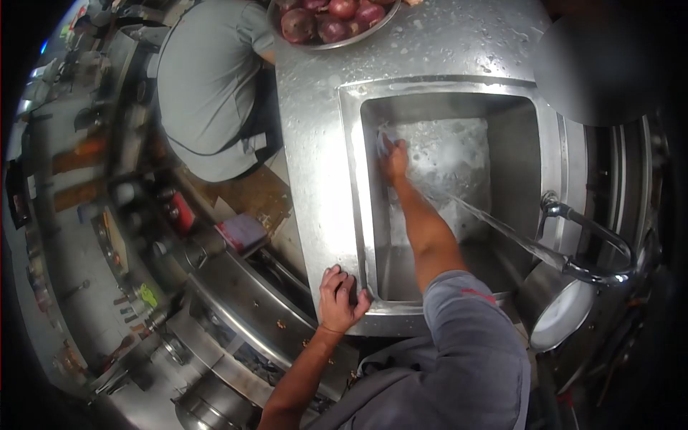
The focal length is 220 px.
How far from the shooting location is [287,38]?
26.0 centimetres

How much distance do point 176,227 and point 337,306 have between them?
1687 millimetres

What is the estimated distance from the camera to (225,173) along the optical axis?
57.6 centimetres

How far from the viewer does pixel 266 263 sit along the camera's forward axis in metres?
1.25

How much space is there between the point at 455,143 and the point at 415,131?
13.2 cm

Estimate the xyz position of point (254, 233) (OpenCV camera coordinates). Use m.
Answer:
(-0.574, 0.133, 1.409)

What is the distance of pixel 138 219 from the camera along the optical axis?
130.8 centimetres

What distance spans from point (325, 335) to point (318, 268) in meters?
0.15

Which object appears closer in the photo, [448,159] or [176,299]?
[448,159]

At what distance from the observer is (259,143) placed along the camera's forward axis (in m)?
0.60

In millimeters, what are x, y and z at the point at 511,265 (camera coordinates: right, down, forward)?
(419, 125, 407)

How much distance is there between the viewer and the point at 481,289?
0.24m

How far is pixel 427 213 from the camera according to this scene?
403 mm

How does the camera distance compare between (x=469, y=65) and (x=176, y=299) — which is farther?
(x=176, y=299)

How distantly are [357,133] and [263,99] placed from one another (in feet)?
1.25

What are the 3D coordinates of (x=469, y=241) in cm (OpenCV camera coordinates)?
(42.1, 8.8, 62.4)

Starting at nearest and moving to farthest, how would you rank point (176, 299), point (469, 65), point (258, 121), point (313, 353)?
point (469, 65)
point (313, 353)
point (258, 121)
point (176, 299)

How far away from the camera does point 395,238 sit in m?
0.72

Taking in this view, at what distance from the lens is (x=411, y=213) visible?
1.482 ft

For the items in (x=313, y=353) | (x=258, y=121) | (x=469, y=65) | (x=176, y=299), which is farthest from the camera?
(x=176, y=299)

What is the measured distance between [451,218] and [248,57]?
2.605 feet

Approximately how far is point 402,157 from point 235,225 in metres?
1.17
